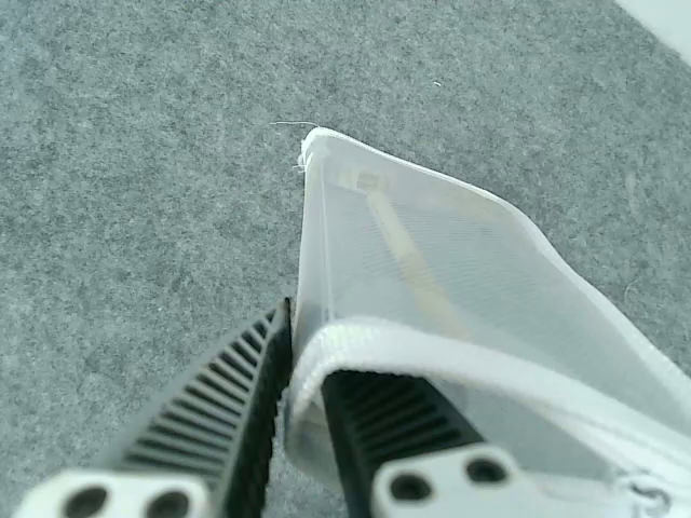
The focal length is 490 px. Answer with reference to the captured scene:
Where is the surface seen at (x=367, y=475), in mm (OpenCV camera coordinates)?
(4, 35, 81)

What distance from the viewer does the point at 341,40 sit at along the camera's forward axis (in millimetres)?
298

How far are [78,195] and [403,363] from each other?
218 millimetres

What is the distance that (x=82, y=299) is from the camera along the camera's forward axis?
241 mm

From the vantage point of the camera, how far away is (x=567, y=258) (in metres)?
0.30

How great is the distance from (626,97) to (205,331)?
31.5 centimetres

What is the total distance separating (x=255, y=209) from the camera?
10.20 inches

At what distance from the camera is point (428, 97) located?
0.30 metres

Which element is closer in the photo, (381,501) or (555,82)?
(381,501)

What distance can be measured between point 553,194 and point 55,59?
298 mm

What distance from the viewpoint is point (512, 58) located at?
1.057 ft

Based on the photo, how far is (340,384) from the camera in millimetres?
101

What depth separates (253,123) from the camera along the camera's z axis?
27.0 centimetres

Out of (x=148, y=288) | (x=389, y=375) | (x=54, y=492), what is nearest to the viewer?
(x=54, y=492)

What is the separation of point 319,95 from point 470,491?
254 millimetres

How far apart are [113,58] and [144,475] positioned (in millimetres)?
259

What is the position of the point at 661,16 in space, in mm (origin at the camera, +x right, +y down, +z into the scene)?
(224, -176, 344)

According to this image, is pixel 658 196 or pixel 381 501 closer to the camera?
pixel 381 501

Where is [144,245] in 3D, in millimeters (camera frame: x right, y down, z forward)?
(-102, -9, 247)

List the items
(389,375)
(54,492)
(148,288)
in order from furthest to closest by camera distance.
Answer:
1. (148,288)
2. (389,375)
3. (54,492)

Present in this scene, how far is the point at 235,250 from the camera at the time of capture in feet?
0.83

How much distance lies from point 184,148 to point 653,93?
1.042 ft

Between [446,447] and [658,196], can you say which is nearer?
[446,447]
